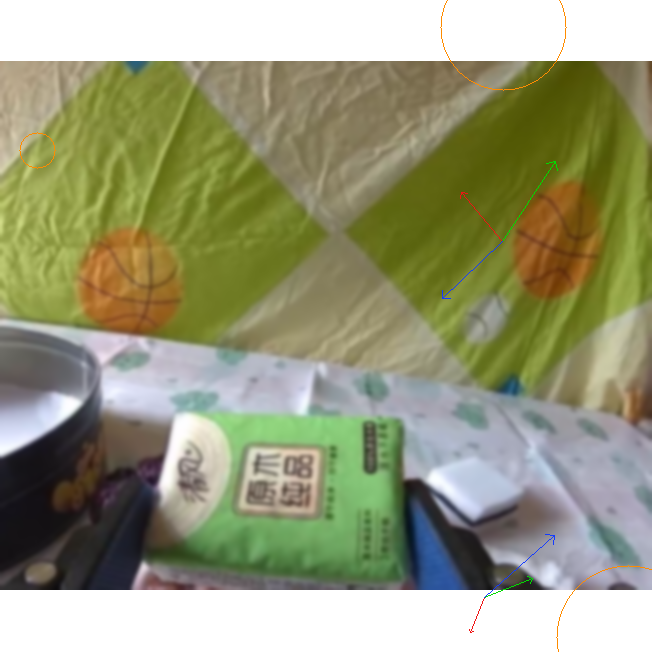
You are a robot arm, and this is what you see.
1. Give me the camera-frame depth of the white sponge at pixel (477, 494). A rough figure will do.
271 mm
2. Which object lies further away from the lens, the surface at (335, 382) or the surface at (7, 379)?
the surface at (335, 382)
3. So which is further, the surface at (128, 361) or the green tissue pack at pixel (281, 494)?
the surface at (128, 361)
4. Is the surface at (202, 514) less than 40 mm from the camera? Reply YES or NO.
NO
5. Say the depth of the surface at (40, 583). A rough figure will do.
57 mm
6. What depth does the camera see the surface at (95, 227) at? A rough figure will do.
485 mm
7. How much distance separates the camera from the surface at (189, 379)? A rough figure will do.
453 mm
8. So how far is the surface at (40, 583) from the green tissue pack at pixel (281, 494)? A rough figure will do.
61 mm
